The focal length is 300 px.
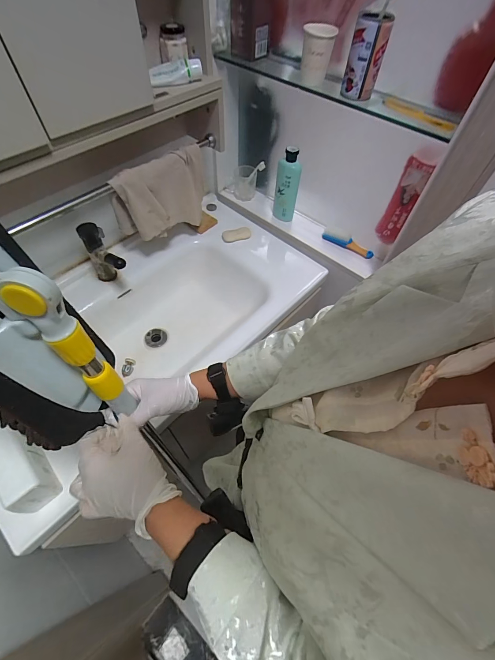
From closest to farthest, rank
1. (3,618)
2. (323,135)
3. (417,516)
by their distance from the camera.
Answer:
(417,516) → (3,618) → (323,135)

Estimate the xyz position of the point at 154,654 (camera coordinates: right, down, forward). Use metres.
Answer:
(-0.313, 1.091, 1.016)

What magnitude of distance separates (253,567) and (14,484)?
410mm

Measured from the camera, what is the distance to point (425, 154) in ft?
2.263

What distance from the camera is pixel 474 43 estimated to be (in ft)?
1.734

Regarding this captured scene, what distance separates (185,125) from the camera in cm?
71.0

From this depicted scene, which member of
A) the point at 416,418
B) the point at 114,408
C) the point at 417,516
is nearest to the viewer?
the point at 417,516

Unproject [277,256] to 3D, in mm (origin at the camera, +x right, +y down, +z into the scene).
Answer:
(92, -225, 923)

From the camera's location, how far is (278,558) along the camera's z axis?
23.1 centimetres

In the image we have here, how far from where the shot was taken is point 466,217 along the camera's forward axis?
0.748ft

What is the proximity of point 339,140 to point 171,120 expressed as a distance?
1.474 feet

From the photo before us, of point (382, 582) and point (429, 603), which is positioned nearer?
point (429, 603)

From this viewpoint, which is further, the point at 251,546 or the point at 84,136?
the point at 84,136

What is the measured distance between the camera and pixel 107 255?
0.731 meters

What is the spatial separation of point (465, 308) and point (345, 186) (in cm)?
86.0

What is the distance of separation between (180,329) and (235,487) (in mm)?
543

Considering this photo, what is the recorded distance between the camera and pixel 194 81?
630 millimetres

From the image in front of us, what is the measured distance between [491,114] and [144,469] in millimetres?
707

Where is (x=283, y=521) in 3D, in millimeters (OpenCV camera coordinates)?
(29, 155, 245)

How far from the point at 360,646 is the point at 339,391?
0.150m

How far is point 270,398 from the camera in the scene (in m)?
0.323

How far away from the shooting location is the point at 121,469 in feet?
1.122
